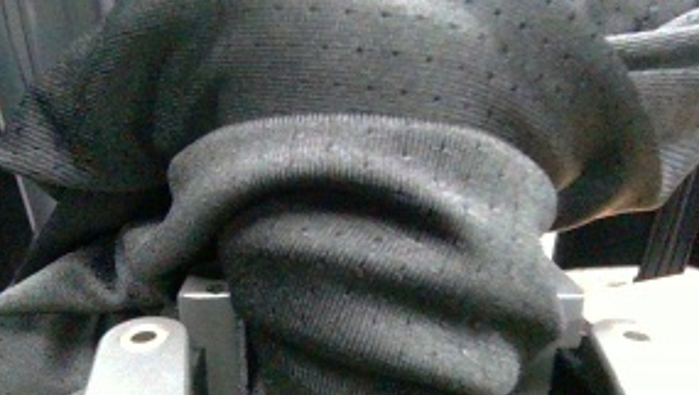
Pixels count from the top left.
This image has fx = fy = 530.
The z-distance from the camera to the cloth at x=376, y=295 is 6.7 centimetres.
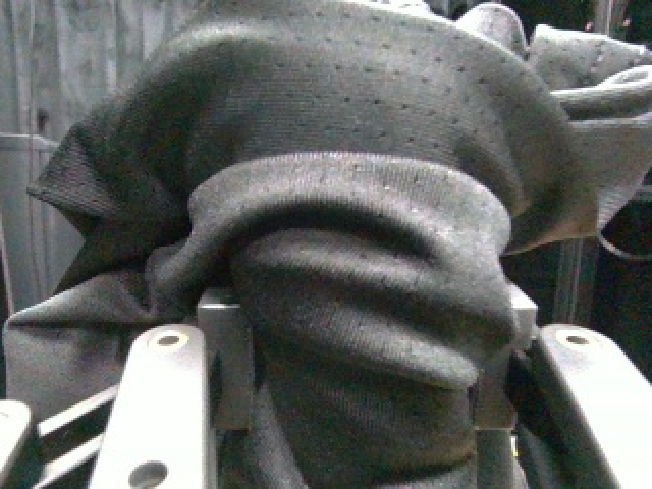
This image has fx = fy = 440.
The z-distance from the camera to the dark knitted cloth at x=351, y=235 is 6.9 centimetres.
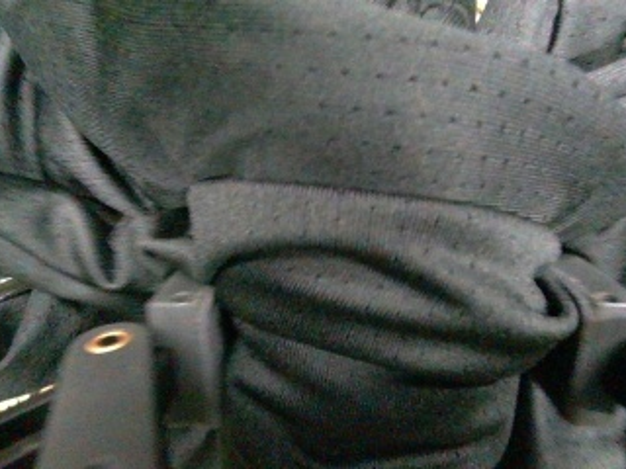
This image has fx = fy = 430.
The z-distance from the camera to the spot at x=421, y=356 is 6.9 centimetres.
